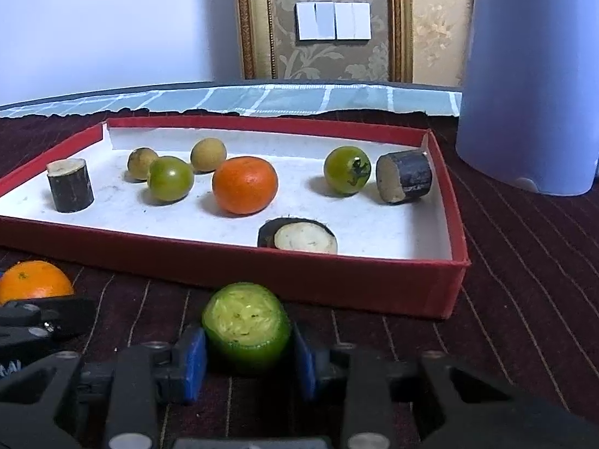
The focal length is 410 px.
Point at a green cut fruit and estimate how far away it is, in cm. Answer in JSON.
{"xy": [246, 321], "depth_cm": 13.2}
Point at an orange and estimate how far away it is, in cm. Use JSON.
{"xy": [246, 181], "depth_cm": 25.5}
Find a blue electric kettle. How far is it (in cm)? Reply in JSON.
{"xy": [539, 113], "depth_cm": 25.2}
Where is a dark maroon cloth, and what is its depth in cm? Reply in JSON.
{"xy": [579, 290], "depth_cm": 17.1}
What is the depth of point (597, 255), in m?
0.193
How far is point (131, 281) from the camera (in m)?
0.218
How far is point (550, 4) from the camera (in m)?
0.210
